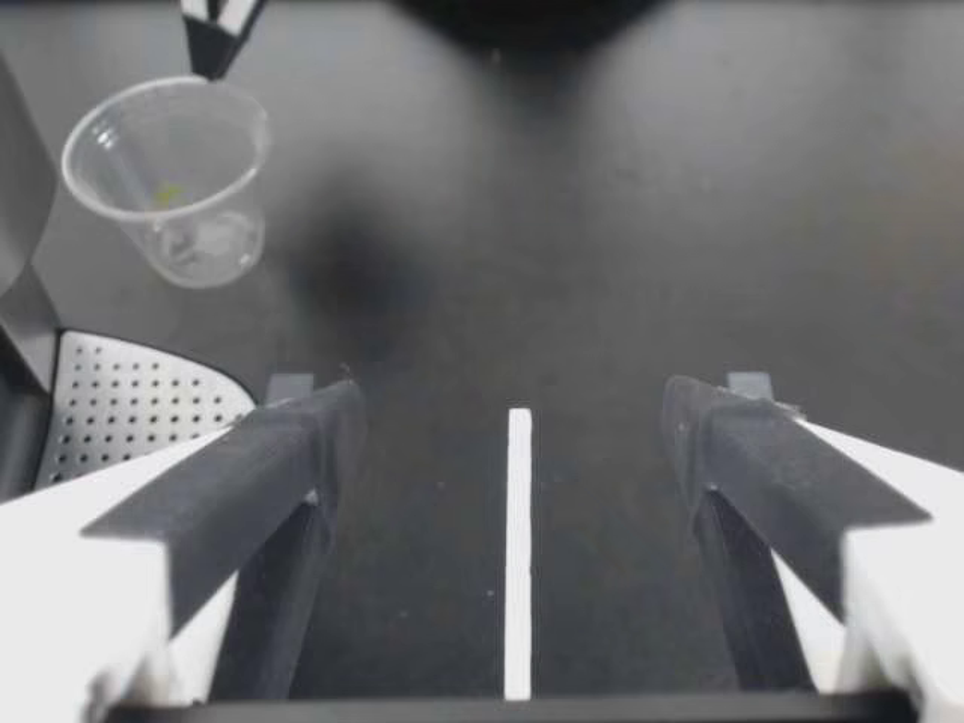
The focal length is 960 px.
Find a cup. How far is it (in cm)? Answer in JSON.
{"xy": [166, 158], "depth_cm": 48.6}
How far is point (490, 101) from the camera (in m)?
0.552
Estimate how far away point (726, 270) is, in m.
0.483
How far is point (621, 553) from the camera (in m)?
0.400
